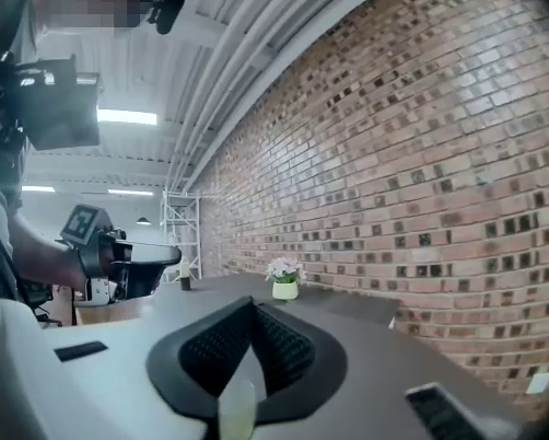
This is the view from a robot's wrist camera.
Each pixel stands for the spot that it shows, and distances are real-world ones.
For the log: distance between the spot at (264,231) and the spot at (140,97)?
2.39 metres.
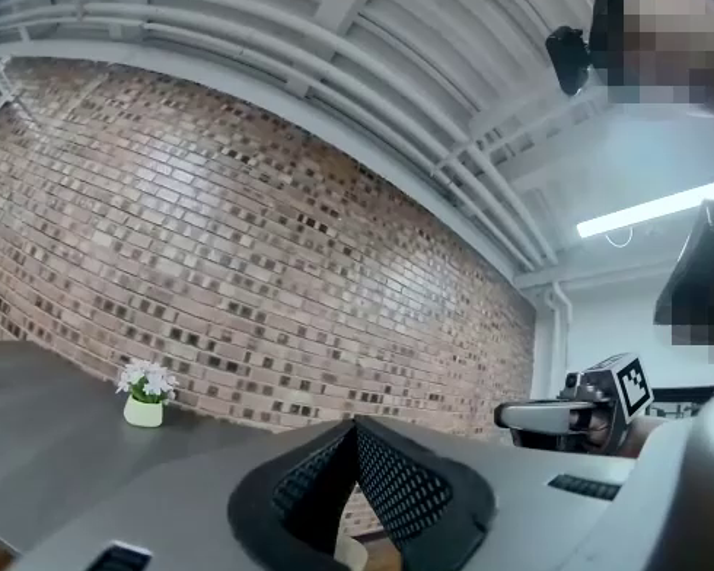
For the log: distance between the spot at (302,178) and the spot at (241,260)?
0.58 metres.
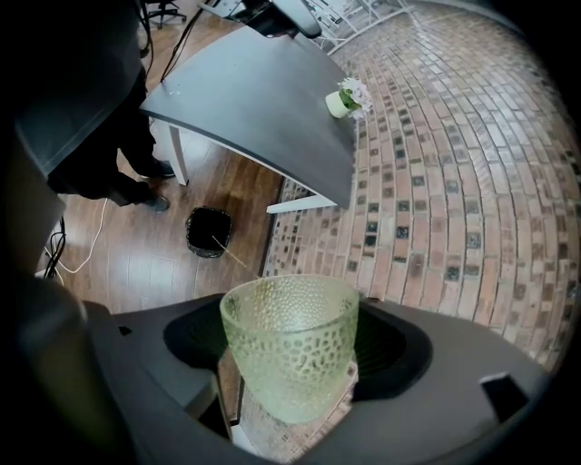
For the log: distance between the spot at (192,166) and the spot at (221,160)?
0.23 metres.
